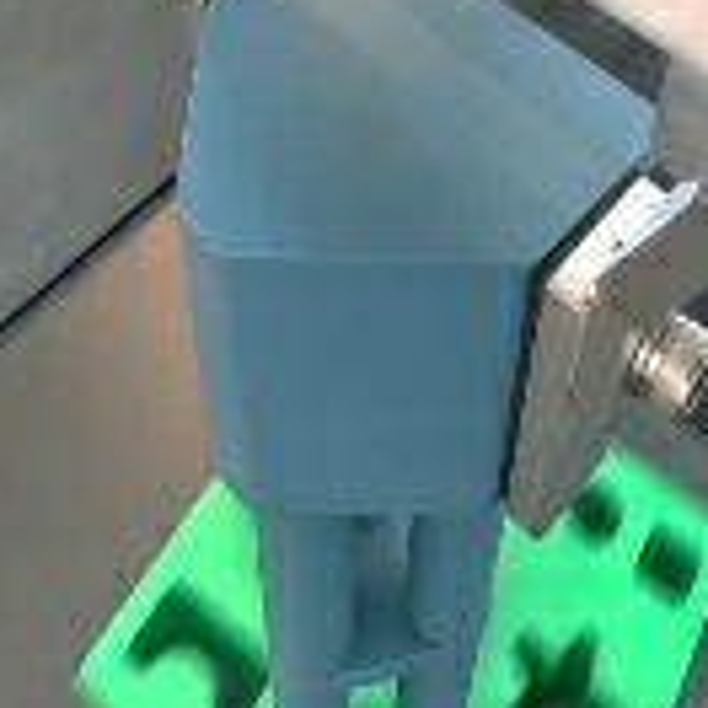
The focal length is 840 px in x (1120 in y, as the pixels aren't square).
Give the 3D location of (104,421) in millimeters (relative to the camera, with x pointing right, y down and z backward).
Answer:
(-150, 31, -502)

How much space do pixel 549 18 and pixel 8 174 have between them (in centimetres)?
33.8

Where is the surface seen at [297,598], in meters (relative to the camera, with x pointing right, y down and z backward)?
(-0.011, 0.035, -0.156)

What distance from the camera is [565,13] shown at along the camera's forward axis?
1.562 ft

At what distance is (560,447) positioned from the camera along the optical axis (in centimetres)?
11.8

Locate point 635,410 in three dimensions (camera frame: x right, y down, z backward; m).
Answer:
(0.172, 0.026, -0.510)

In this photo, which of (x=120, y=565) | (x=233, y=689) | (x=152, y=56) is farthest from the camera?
(x=152, y=56)

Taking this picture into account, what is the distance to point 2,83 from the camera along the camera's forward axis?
1.779ft

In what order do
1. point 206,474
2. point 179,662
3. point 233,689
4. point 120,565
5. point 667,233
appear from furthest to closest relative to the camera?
point 206,474 > point 120,565 > point 233,689 > point 179,662 > point 667,233

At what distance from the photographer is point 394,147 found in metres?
0.116

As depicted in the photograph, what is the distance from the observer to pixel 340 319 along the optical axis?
11.1 centimetres

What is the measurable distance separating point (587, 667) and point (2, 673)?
29.6 centimetres

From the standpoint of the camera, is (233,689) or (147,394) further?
(147,394)

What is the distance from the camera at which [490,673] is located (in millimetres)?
374

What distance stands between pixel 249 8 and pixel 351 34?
0.017m

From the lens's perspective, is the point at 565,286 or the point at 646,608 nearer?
the point at 565,286

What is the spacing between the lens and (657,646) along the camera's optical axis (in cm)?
38.0

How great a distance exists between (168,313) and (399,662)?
1.287ft

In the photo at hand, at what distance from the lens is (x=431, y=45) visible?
5.04 inches

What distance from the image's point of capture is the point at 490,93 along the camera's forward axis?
122 mm

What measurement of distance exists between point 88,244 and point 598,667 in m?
0.385

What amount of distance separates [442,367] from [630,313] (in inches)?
0.99
